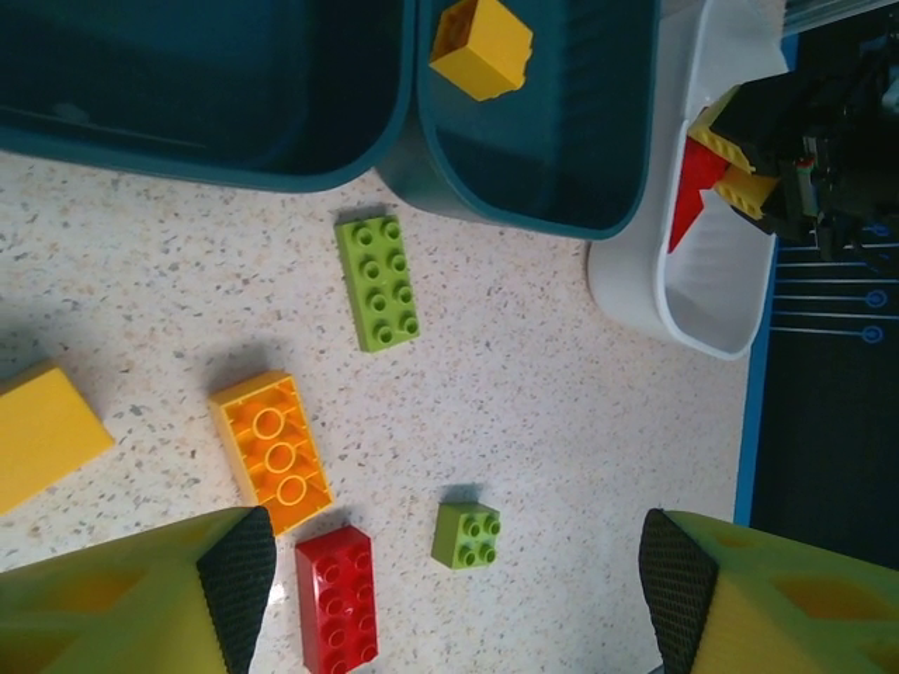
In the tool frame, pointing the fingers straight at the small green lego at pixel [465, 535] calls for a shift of 0.5 cm to the right and 16.4 cm down.
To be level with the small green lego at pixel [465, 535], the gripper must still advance 15.3 cm.
